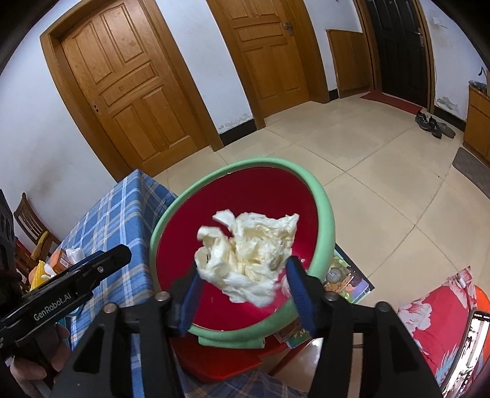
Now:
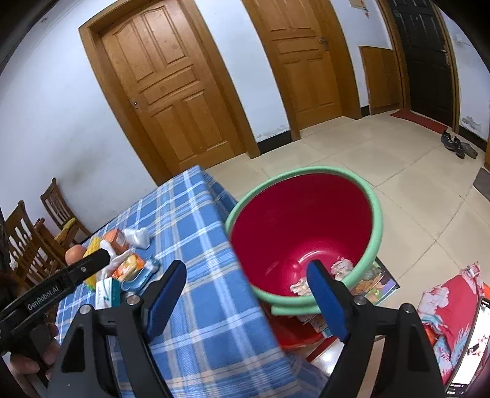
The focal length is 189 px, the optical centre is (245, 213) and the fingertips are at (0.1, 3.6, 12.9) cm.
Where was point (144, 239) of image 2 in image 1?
[80, 259]
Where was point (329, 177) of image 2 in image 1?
[269, 170]
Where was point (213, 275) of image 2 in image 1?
[127, 304]
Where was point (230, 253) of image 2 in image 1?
[142, 278]
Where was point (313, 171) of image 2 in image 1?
[251, 165]
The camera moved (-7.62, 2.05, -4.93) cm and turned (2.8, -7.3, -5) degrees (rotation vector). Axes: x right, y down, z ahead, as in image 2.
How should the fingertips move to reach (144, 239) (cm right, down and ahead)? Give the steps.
Same point in image 1: (80, 259)
Lens distortion: too large to triangulate
Depth by eye ≈ 29.8 cm
Right of the camera ≈ -17.9 cm
Down from the camera ≈ 4.7 cm
From the fingertips = (right, down, depth) − fingertips = (-17.9, 4.7, 29.8) − (0.1, 3.6, 12.9) = (-18.0, 1.1, 16.9) cm
Would closing now pinch that exact spot? no
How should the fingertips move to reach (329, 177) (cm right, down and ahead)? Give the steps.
Same point in image 1: (269, 170)
Lens distortion: too large to triangulate
Depth by eye ≈ 30.4 cm
Right of the camera ≈ 14.7 cm
Down from the camera ≈ -6.3 cm
From the fingertips = (right, down, depth) − fingertips = (14.7, -6.3, 30.4) − (0.1, 3.6, 12.9) = (14.6, -9.9, 17.5) cm
Would closing now pinch that exact spot? no
